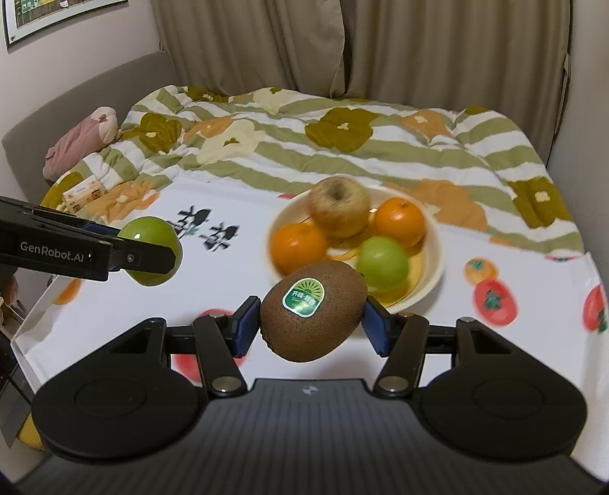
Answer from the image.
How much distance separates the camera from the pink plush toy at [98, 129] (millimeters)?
841
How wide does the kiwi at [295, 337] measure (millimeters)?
55
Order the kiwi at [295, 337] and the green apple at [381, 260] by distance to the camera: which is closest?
kiwi
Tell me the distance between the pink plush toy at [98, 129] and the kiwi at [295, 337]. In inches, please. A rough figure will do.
47
